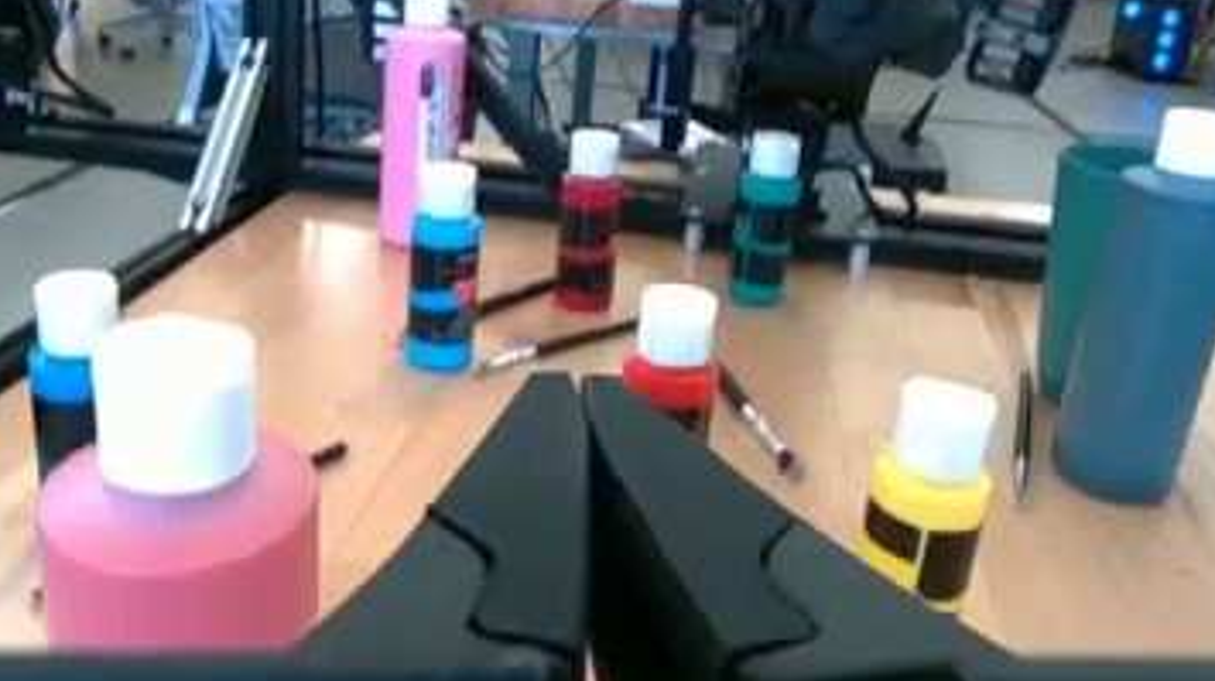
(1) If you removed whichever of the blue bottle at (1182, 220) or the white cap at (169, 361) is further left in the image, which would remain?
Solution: The blue bottle
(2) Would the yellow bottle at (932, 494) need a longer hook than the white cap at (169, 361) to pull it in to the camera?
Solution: Yes
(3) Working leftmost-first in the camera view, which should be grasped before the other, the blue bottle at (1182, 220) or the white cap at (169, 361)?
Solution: The white cap
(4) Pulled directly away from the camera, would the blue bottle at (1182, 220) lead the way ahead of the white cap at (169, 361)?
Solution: Yes
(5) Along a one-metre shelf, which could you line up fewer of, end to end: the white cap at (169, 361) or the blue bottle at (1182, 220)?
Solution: The blue bottle
